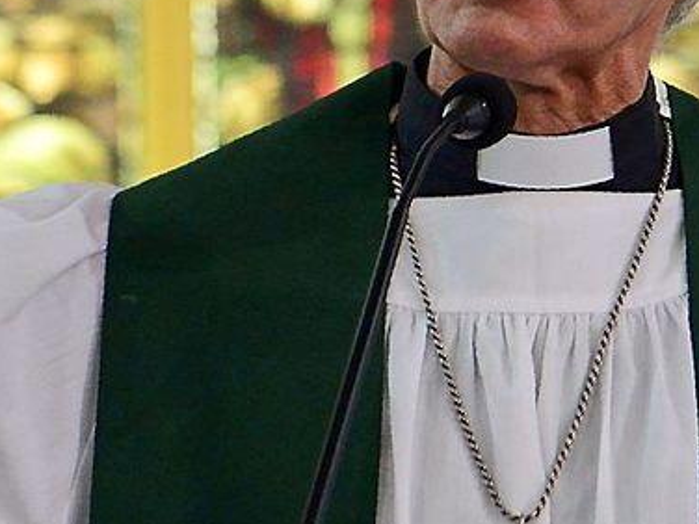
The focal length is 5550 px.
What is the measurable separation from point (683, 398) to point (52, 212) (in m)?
0.71

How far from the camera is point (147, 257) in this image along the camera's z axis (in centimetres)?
599

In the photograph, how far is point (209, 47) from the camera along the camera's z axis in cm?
1215

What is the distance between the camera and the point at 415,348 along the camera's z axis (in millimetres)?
5868

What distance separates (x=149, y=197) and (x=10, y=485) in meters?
0.58

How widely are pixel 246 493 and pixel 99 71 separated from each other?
249 inches

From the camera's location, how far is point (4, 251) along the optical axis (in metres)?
5.77

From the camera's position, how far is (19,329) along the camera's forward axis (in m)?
5.72

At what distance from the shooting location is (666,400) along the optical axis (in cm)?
589

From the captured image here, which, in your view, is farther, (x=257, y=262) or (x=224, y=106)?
(x=224, y=106)

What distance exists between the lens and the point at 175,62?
474 inches

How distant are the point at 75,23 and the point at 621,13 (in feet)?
20.0

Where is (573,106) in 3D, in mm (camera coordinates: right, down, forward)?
(251, -174, 6224)

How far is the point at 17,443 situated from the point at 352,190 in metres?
0.71

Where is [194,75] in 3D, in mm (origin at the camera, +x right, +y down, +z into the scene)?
(-338, -407, 12091)

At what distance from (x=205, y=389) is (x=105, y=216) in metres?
0.27

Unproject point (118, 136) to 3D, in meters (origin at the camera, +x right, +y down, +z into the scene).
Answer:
(-0.50, -0.27, 12.01)

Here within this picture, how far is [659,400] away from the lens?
588cm

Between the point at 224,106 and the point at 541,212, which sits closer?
the point at 541,212

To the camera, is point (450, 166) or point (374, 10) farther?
point (374, 10)

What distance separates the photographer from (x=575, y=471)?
575cm
